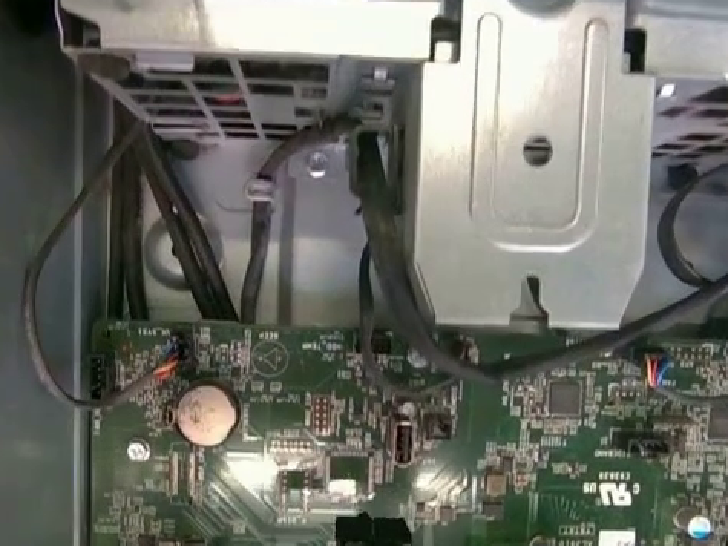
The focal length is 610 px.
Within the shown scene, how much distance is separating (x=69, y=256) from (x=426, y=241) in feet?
0.407

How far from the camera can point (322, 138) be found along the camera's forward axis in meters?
0.190

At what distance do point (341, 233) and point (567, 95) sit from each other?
0.109 metres

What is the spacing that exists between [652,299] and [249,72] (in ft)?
0.561

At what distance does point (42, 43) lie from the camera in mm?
168

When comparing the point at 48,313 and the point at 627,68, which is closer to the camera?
the point at 627,68

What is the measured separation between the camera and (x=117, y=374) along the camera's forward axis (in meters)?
0.203

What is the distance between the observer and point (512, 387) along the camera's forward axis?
21.4 cm

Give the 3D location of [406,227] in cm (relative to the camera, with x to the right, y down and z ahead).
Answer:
(0.9, -1.0, 13.4)

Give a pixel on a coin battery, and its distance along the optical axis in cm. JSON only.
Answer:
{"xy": [207, 414], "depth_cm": 19.9}

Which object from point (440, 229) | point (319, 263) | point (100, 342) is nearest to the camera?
point (440, 229)

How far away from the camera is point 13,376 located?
0.153 metres

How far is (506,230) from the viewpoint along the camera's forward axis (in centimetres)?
12.8

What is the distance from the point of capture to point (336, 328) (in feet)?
0.687

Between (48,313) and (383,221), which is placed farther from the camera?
(48,313)

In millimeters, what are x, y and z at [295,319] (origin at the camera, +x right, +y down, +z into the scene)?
(-25, 17, 222)

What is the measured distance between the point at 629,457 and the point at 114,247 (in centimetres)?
20.1

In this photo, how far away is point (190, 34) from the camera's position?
126 mm
